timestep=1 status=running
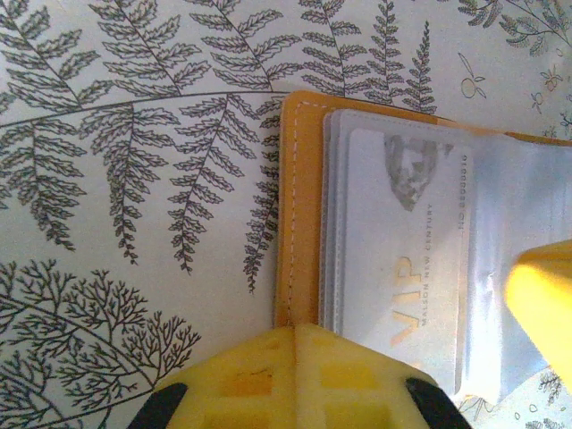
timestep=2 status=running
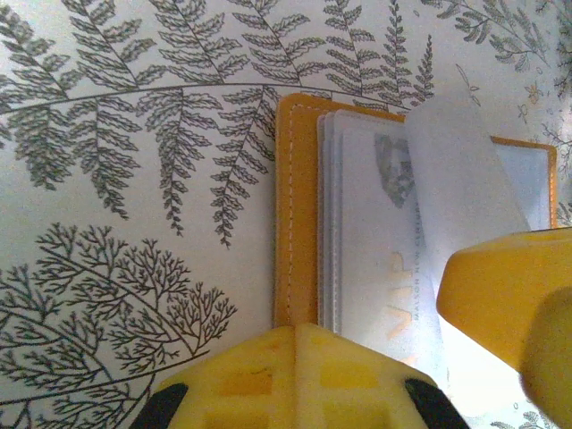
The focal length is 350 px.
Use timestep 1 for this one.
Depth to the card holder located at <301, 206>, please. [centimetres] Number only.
9.2
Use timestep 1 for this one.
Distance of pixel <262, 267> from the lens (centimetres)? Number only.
9.4
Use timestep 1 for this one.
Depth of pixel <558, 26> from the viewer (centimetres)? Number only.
16.7
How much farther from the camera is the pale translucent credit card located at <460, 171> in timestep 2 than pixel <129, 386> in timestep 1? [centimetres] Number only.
2.9
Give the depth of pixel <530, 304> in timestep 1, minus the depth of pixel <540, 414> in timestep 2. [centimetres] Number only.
-7.3
